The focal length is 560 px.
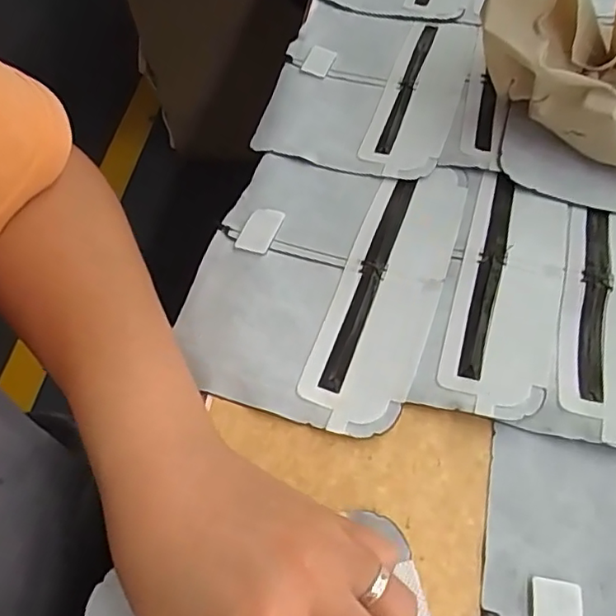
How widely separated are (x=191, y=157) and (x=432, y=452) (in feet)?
3.879

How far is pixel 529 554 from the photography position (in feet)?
0.767

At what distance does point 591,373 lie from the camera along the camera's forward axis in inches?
10.79

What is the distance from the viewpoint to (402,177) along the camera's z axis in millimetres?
342

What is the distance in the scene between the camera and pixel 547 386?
0.873 ft

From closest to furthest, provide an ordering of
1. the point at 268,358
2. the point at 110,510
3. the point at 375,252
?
the point at 110,510 < the point at 268,358 < the point at 375,252

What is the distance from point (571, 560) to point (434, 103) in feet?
0.927

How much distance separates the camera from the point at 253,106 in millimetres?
1152

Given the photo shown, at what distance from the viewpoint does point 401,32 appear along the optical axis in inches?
17.10

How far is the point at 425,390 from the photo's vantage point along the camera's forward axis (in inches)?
10.58

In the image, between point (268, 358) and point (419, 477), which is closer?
point (419, 477)

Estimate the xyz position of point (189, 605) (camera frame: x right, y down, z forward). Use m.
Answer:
(-0.038, 0.095, 0.187)

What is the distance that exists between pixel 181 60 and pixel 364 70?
86.7 centimetres

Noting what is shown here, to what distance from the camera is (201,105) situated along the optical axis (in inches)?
47.40

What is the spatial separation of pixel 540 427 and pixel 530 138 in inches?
7.69

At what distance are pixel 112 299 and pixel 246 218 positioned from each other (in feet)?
0.335

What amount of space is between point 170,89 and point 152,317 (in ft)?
3.525

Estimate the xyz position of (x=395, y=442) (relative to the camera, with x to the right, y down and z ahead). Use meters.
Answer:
(0.041, 0.062, 0.262)

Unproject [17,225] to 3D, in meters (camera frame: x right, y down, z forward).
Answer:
(-0.139, -0.040, 0.274)

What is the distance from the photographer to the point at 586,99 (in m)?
0.313

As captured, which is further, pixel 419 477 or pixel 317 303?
pixel 317 303

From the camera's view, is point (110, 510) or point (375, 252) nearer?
point (110, 510)

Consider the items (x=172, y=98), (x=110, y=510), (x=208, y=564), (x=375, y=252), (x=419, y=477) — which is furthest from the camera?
(x=172, y=98)
